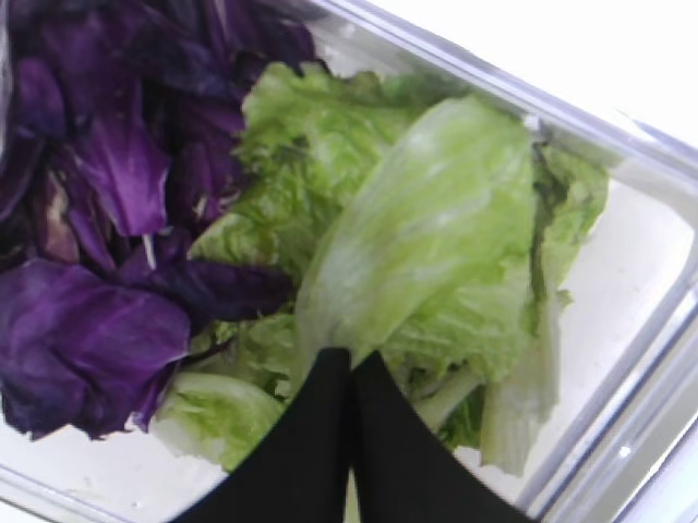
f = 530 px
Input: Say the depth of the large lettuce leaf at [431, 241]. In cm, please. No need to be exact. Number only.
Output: 11
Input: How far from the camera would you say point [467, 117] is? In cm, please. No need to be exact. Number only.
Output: 11
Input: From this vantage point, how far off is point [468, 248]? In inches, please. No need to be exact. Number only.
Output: 4
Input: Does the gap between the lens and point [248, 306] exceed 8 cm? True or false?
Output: True
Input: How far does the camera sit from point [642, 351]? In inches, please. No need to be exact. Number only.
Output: 6
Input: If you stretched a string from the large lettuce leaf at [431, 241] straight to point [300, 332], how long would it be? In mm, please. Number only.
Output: 36
